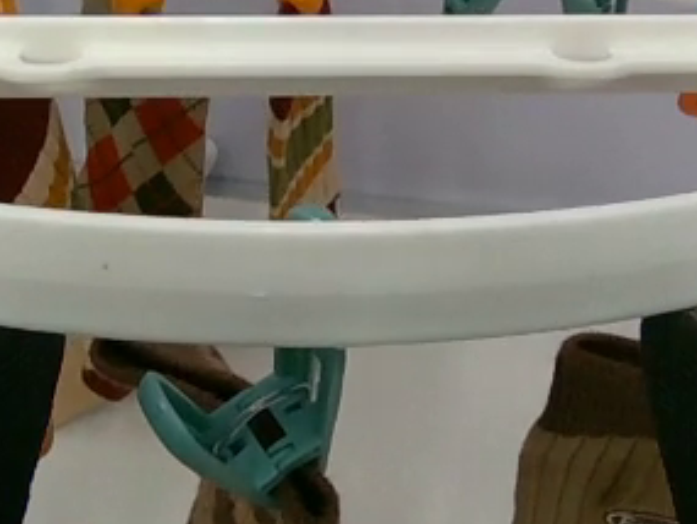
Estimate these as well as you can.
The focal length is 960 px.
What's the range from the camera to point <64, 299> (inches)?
4.9 in
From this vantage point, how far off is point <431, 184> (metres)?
0.689 m
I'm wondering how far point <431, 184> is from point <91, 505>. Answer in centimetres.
31.6 cm
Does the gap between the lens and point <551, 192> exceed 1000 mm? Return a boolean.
False
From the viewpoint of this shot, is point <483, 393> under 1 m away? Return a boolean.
True
